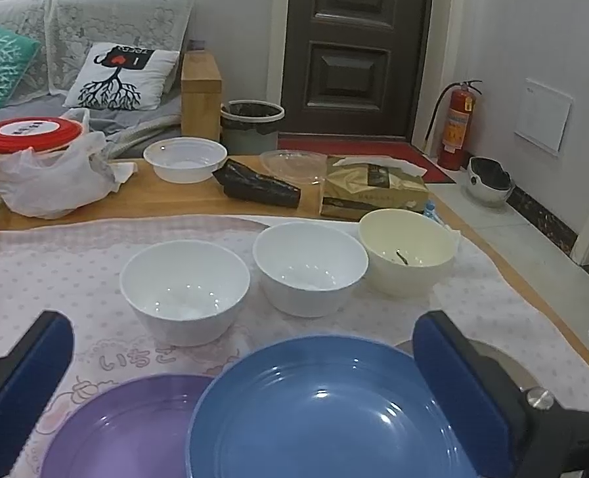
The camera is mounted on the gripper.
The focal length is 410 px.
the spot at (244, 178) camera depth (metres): 0.597
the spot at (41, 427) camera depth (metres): 0.251
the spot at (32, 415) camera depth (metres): 0.075
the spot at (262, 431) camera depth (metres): 0.265
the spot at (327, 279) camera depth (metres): 0.453
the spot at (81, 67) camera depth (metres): 1.429
